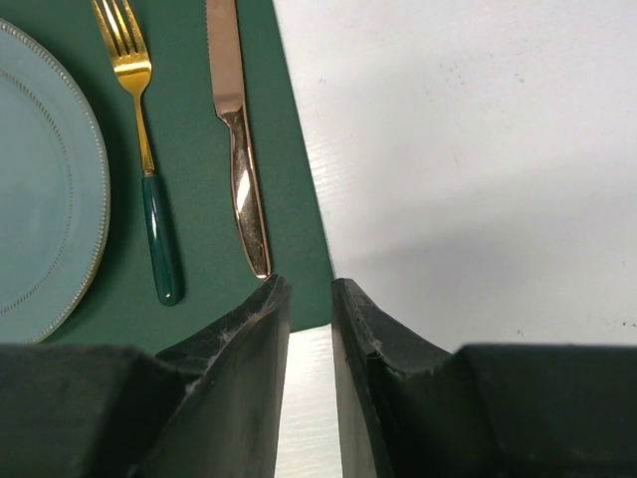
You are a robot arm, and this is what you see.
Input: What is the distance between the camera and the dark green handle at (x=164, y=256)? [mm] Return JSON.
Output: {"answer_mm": 240}
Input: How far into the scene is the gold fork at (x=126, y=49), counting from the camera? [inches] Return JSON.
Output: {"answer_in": 9.2}
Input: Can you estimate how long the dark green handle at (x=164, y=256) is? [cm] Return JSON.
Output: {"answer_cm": 8.0}
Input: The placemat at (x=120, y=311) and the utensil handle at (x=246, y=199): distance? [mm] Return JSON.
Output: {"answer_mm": 112}
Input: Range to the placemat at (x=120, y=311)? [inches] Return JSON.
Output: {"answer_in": 10.0}
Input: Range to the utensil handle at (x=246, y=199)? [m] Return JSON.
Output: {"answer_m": 0.237}
